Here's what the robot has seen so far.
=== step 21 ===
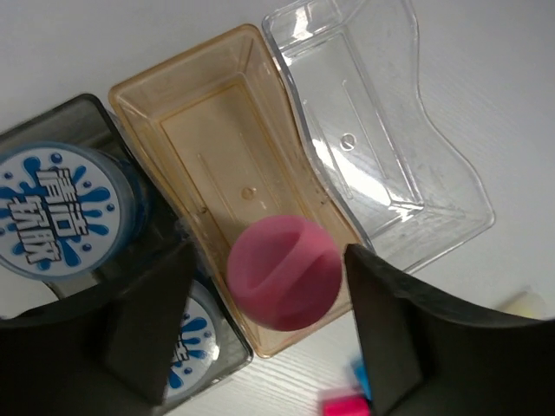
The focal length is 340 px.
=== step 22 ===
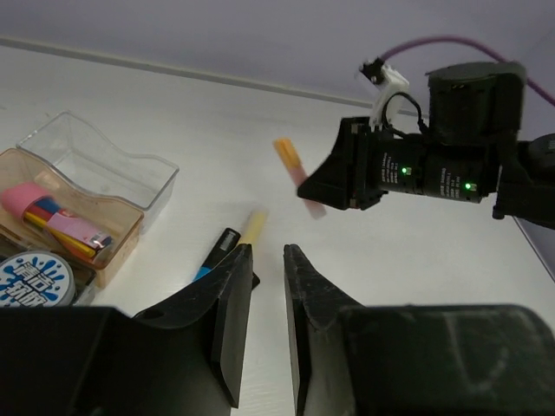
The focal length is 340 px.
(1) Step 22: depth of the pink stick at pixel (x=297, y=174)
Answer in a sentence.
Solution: The pink stick at pixel (x=297, y=174) has a depth from the camera of 17.1 in.
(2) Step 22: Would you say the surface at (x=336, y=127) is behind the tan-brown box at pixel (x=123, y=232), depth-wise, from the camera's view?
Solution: Yes.
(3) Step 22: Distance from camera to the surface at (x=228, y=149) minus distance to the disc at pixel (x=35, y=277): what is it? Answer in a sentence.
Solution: Depth-wise, the surface at (x=228, y=149) exceeds the disc at pixel (x=35, y=277) by 10.6 in.
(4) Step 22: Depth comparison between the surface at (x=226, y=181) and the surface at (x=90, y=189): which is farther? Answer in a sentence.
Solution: Seen from the camera, of the surface at (x=226, y=181) and the surface at (x=90, y=189) the further one is the surface at (x=226, y=181).
